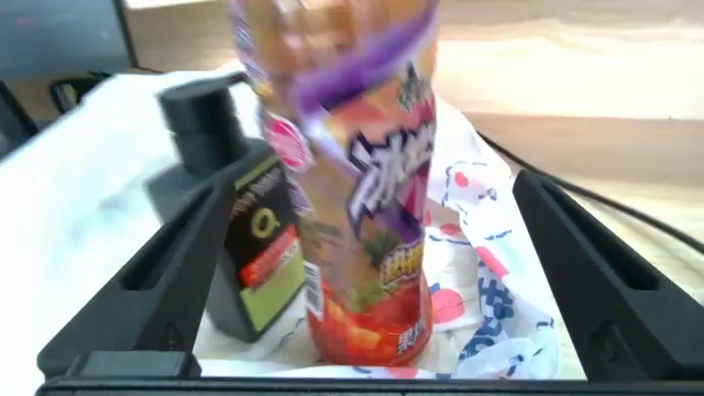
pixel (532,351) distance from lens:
6 inches
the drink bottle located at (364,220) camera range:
5 inches
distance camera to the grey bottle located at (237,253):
7 inches
